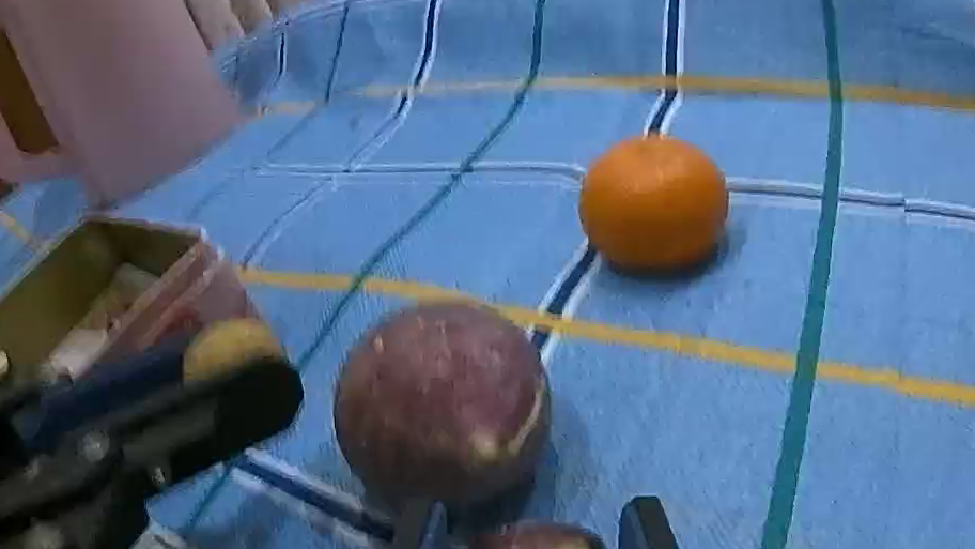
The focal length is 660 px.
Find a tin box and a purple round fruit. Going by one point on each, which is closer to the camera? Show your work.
Tin box: at (114, 285), depth: about 29.5 cm
Purple round fruit: at (443, 405), depth: about 13.3 cm
Depths: 13.3 < 29.5
Closer to the camera: purple round fruit
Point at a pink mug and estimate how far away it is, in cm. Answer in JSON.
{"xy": [93, 49], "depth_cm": 34.3}
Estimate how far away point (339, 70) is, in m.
0.400
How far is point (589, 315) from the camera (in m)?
0.197
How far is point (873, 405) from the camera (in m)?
0.146
